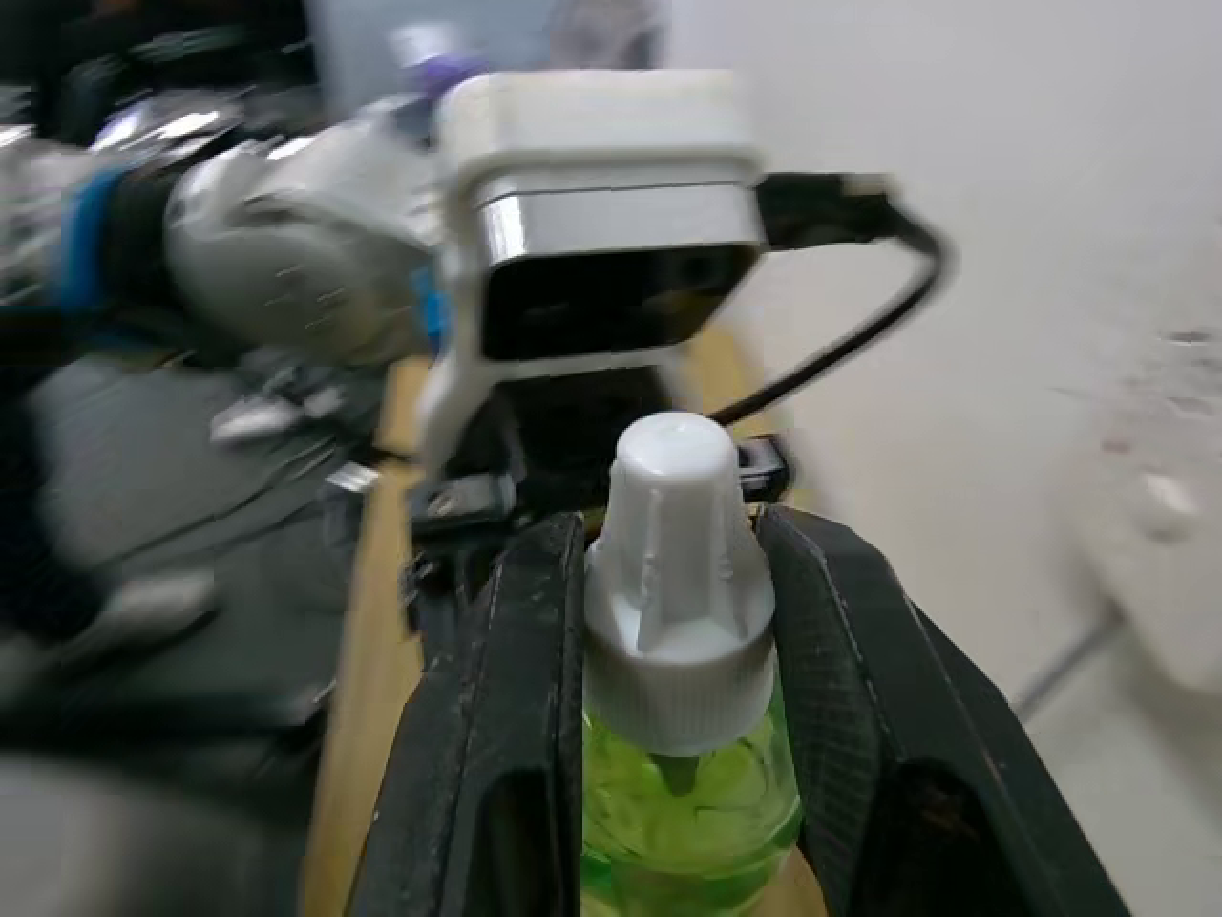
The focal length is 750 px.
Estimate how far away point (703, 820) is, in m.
0.110
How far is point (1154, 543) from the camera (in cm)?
22.7
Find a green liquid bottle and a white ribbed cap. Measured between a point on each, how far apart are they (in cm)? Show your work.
Green liquid bottle: at (718, 746), depth ≈ 9.5 cm
White ribbed cap: at (676, 568), depth ≈ 8.5 cm
Difference across the image ≈ 2.5 cm
Depth difference = 9.5 − 8.5 = 1.0 cm
Straight-line distance = √(difference across the image² + depth difference²) = √(2.5² + 1.0²) = 2.7 cm
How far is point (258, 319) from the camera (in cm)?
24.9
